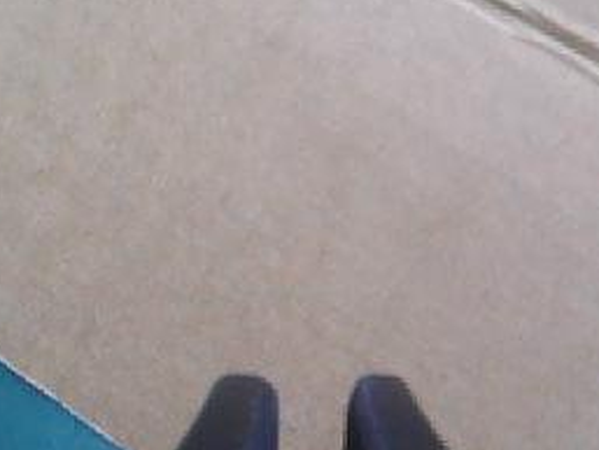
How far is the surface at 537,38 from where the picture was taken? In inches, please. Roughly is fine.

9 inches

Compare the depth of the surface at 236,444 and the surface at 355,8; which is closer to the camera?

the surface at 236,444

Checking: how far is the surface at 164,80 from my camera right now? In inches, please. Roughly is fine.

9 inches

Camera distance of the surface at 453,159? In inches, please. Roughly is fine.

8 inches

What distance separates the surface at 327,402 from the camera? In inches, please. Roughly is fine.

8 inches

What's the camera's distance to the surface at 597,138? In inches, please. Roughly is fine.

8 inches

